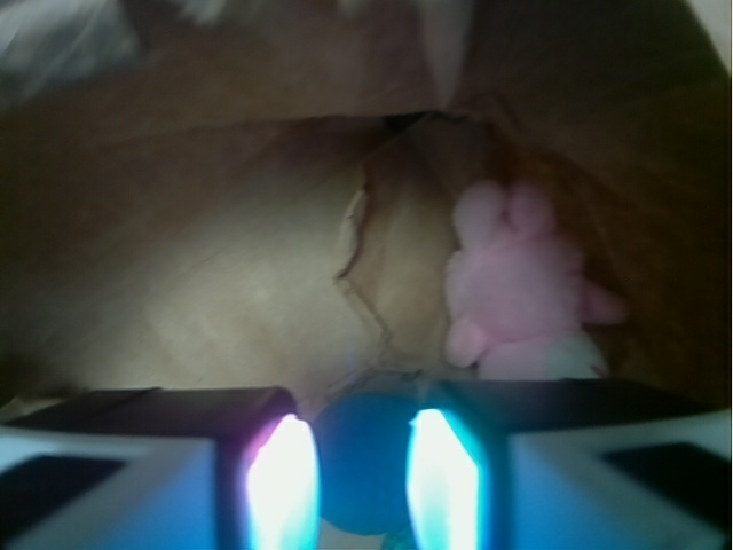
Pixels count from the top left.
Give an estimate of the distance between pixel 397,311 and pixel 204,250. Give it in meters. A rough figure will do. 0.07 meters
I'd like to know the distance between pixel 396,345 and pixel 191,329. Give it in meters. A rough figure will do. 0.07 meters
Estimate how far from the lens pixel 324,146 is. Give it in meters. A rough figure will do. 0.13 meters
